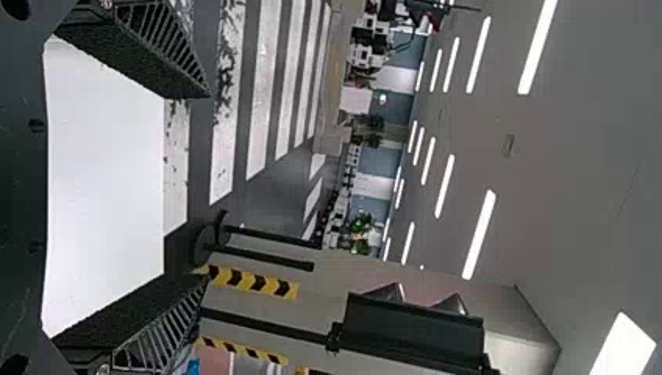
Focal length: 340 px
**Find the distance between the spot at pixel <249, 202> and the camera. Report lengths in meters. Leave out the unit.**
3.57

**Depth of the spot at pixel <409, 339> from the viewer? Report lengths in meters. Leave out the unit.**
1.73

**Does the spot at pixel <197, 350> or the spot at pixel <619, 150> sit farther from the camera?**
spot at pixel <197, 350>

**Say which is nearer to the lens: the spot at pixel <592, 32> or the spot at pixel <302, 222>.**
spot at pixel <592, 32>

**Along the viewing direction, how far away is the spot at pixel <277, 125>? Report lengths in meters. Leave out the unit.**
4.01

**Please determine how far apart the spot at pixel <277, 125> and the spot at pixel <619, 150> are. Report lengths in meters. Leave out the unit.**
3.14

